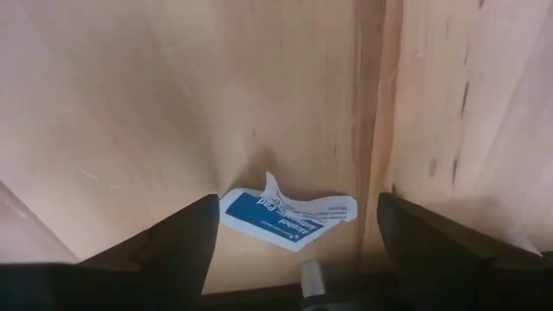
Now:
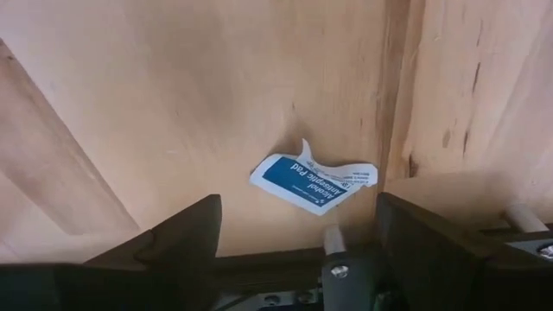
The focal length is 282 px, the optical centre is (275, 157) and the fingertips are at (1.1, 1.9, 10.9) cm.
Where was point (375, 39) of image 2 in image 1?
[345, 56]
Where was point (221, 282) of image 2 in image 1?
out of view
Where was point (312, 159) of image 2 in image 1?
[280, 194]
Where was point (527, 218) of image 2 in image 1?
[524, 246]
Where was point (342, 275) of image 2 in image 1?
out of view
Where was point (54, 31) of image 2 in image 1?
out of view
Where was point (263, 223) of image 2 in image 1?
[231, 260]
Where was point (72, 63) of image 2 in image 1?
out of view
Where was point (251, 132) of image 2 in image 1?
[207, 165]
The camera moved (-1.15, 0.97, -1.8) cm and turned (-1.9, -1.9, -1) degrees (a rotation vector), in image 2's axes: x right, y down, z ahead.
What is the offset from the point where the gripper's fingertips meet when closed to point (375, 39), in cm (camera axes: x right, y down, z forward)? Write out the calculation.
In image 1: (345, 56)
Lens distortion: small
Corrected for the turn = (345, 56) rotated by (1.9, 1.9, 1) degrees = (358, 46)
Disparity in x = 358 - 375 = -17 px
Pixels from centre = 358 - 275 = 83 px
Depth = (focal length · move right - pixels from centre · move ahead) / disparity = (282 · (-1.15) - 83 · (-1.8)) / (-17) = (-324.3 - (-149.4)) / (-17) = -174.9 / (-17) = 10.3 cm
Right of the camera = (x - centre x) · depth / focal length = (375 - 275) · 10.3 / 282 = 3.7 cm
Down from the camera = (y - centre y) · depth / focal length = (39 - 157) · 10.3 / 282 = -4.3 cm
From the fingertips = (right, down, depth) - fingertips = (3.7, -4.3, 10.3) - (1.1, 1.9, 10.9) = (2.6, -6.2, -0.6) cm
Is that point where the fingertips would close? no
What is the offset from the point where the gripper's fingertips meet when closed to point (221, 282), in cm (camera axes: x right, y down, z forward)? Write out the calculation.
In image 1: out of view, so can't triangulate
Depth ≈ 18.0 cm
Right of the camera = (x - centre x) · depth / focal length = (221 - 275) · 18.0 / 282 = -3.4 cm
Down from the camera = (y - centre y) · depth / focal length = (282 - 157) · 18.0 / 282 = 8.0 cm
From the fingertips = (right, down, depth) - fingertips = (-3.4, 8.0, 18.0) - (1.1, 1.9, 10.9) = (-4.5, 6.1, 7.1) cm
Is that point where the fingertips would close? no
